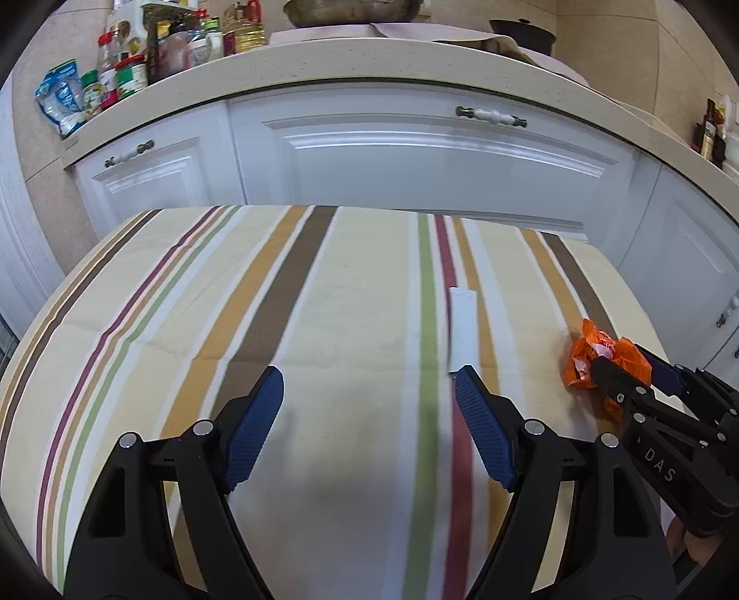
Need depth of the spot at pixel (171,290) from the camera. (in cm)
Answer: 23.0 cm
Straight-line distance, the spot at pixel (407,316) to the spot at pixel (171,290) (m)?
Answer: 0.225 m
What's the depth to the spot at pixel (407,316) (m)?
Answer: 0.211 m
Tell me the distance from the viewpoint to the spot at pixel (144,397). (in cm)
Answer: 14.9 cm
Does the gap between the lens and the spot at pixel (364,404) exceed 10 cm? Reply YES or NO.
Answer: YES
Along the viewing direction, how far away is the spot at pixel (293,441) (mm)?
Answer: 141 mm
